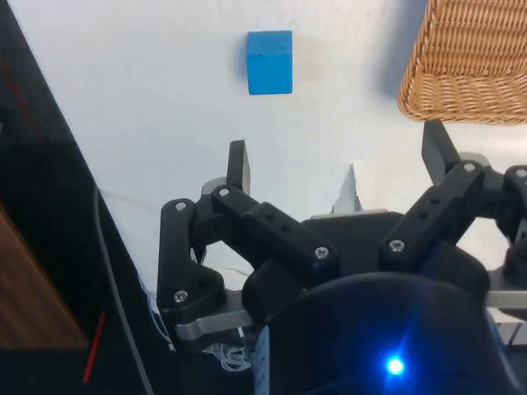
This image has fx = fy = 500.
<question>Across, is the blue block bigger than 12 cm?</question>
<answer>No</answer>
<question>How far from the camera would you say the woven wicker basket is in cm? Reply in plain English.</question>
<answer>The woven wicker basket is at a depth of 56.8 cm.</answer>
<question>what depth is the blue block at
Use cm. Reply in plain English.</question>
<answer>From the lens, the blue block is about 52.8 cm away.</answer>
